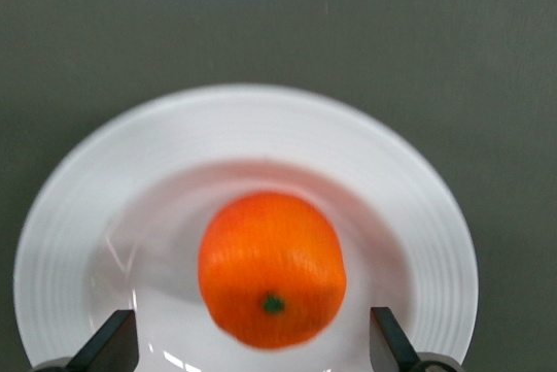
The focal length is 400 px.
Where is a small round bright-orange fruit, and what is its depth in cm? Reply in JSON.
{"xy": [272, 282], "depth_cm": 15.8}
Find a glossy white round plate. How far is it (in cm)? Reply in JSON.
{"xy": [81, 200], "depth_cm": 17.5}
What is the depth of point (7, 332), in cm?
22.9
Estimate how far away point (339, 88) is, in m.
0.195
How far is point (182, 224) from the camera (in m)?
0.200
